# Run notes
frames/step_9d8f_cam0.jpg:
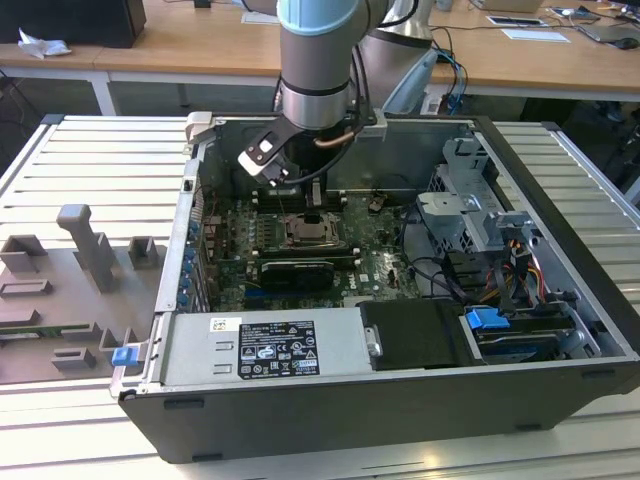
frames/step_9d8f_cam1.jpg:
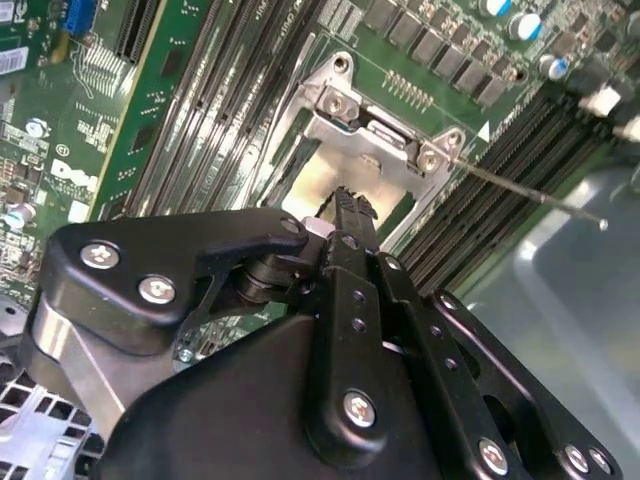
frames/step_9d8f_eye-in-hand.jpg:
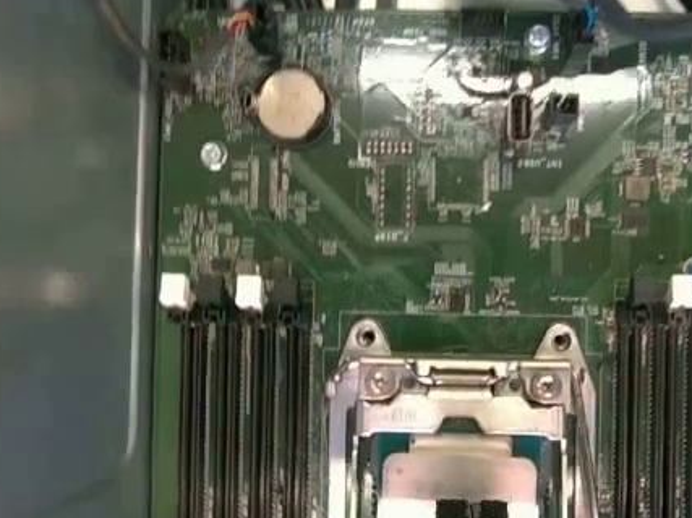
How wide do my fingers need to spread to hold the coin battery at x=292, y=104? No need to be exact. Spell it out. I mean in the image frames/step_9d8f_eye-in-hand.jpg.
two centimetres
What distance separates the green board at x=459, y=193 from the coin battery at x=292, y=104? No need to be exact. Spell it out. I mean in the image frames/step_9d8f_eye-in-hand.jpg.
five centimetres
